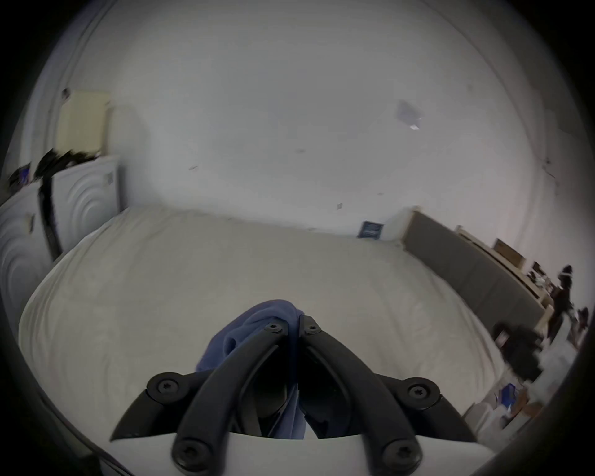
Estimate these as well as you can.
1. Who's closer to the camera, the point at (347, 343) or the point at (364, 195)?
The point at (347, 343).
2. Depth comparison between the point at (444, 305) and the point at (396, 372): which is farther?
The more distant is the point at (444, 305).
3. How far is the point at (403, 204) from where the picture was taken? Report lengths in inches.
Around 46.7 inches.
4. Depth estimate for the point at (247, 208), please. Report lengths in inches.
About 42.4 inches.
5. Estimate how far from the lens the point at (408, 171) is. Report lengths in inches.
About 42.2 inches.
